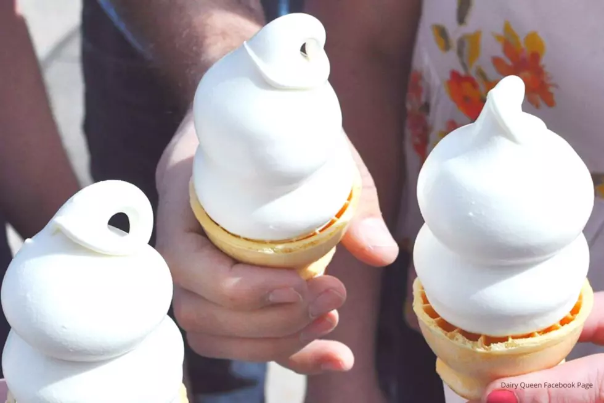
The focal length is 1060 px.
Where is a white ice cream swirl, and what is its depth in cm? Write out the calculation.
Pixel: (504, 220)
Opposite edges: (498, 335), (508, 78)
Apparent size = sqrt((508 - 498)**2 + (335 - 78)**2) = 257 px
True size ~ 8.8 cm
Distance from the camera = focal length * true size / apparent size = 1060 * 8.8 / 257 = 36.3 cm
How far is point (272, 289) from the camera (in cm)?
42.6
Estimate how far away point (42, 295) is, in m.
0.334
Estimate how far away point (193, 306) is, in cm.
44.9
